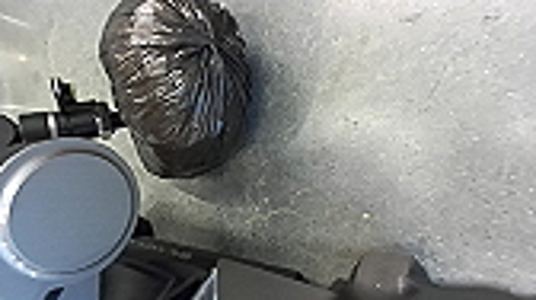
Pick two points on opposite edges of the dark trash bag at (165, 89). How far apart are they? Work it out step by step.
True span ~ 18.4 cm
Opposite edges: (113, 89), (247, 89)
Span in the image = 247 - 113 = 134 px
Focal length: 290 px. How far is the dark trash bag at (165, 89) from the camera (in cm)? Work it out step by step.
Distance = focal length * true span / span in the image = 290 * 18.4 / 134 = 39.8 cm
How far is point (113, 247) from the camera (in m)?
0.301
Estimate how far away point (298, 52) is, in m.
0.458
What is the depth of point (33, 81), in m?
1.098
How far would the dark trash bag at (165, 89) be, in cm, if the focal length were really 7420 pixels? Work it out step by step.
Distance = focal length * true span / span in the image = 7420 * 18.4 / 134 = 1018.9 cm
